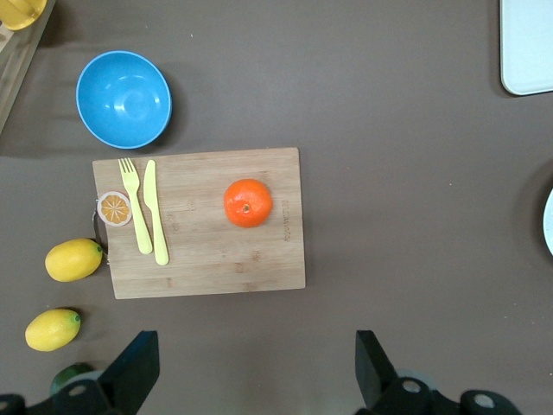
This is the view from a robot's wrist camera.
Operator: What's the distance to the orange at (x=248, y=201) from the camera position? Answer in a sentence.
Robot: From where the picture was taken, the orange at (x=248, y=201) is about 0.493 m away.
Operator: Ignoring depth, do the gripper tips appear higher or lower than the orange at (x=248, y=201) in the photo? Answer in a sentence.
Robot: The gripper tips are lower in the photo.
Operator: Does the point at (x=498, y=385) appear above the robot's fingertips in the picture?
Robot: No.
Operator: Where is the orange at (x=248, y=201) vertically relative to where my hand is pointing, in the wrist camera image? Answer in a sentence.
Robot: Aligning the fingers with the orange at (x=248, y=201), as seen in the wrist camera, takes a vertical move of 0.048 m up.
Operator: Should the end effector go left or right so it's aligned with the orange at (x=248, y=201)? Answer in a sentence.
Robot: Compared with the jaws, the orange at (x=248, y=201) is off to the left.
